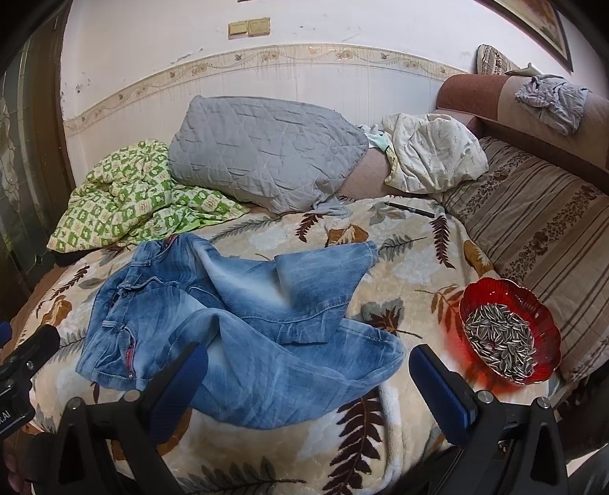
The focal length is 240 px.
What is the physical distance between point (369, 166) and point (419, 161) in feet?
0.55

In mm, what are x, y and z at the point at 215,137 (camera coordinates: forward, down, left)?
(640, -333, 265)

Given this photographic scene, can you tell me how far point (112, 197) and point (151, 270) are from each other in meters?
0.43

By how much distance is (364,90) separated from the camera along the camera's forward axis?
2.785 ft

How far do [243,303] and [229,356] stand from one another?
123 mm

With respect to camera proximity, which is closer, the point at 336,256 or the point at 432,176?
the point at 336,256

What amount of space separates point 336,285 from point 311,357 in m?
0.10

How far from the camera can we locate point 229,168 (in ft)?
1.99

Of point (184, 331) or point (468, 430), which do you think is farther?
point (184, 331)

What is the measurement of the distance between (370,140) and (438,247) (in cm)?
43.5

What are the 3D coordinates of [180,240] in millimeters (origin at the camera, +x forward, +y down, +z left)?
(454, -20, 254)

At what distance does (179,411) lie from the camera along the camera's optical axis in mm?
68

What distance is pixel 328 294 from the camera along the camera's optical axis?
30.4 centimetres

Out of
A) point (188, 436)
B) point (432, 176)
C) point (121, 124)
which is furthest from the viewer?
point (121, 124)

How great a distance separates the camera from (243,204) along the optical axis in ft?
2.22

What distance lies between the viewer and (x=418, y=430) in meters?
0.19

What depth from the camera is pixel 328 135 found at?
643 mm

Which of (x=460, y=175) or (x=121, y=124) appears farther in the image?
(x=121, y=124)

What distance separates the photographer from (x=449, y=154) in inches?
24.40

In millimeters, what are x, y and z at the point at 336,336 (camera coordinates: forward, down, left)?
(293, 113, -41)

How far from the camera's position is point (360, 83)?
831 mm

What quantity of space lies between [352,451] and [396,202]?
0.68 metres

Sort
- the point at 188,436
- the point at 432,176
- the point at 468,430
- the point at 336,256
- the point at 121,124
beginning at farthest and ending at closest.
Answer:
1. the point at 121,124
2. the point at 432,176
3. the point at 336,256
4. the point at 188,436
5. the point at 468,430
